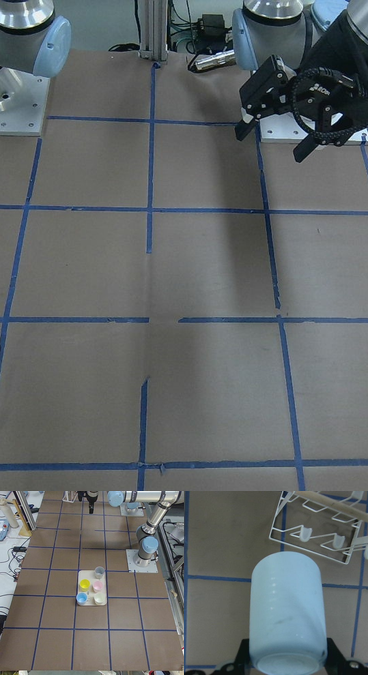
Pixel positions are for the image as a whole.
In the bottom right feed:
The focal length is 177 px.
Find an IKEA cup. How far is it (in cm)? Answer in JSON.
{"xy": [285, 613], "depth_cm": 12.8}
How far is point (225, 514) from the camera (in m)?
0.44
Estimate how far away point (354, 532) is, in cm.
49.6
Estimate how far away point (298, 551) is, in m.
0.48
